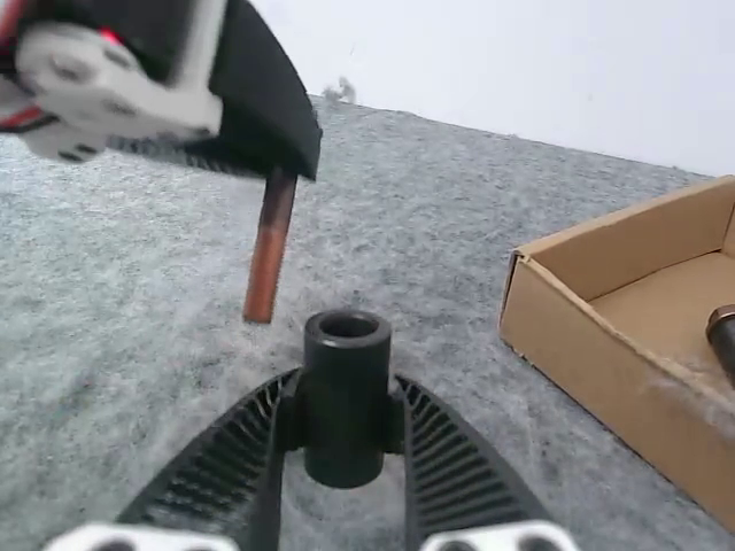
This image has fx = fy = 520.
Checking: how far is point (130, 486) from my camera right now?
A: 9.2 cm
B: 15.8 cm
B
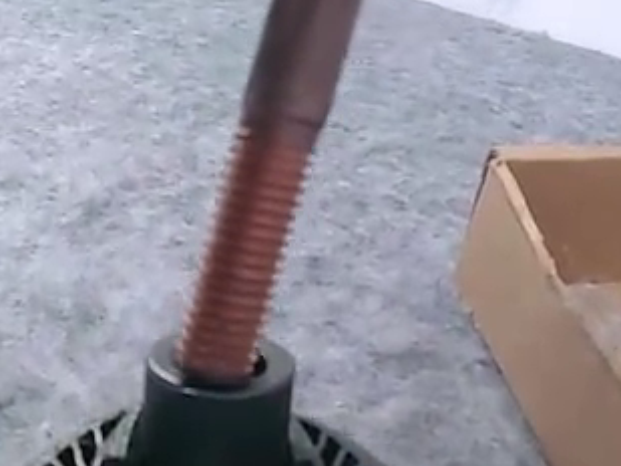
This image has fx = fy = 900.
Checking: how far is point (169, 380) from my camera right now?
A: 21.8 cm
B: 11.0 cm
C: 5.5 cm
B
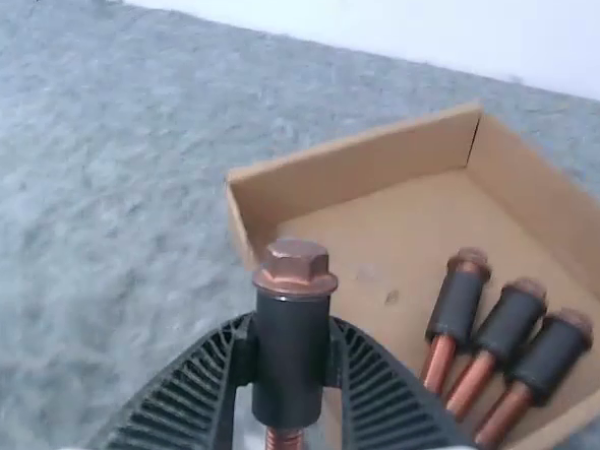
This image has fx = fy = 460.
Checking: how far is point (404, 126) from my camera right now?
A: 22.8 cm
B: 12.5 cm
C: 41.6 cm
A
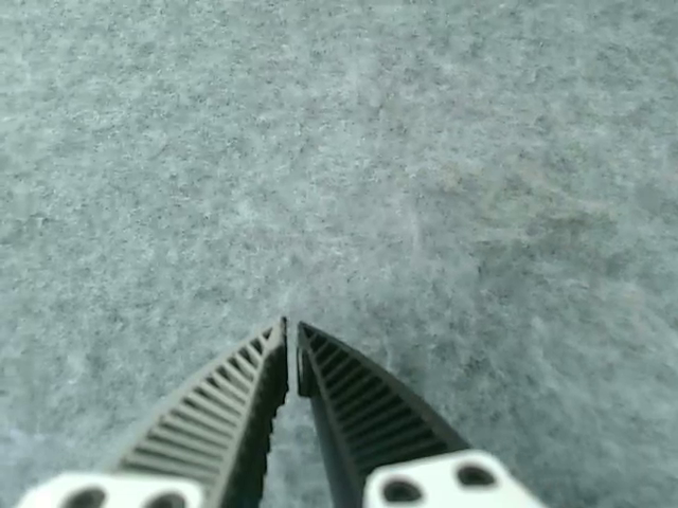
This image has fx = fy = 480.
Checking: how far is point (571, 282) from my camera right now?
A: 15.8 cm
B: 9.5 cm
A
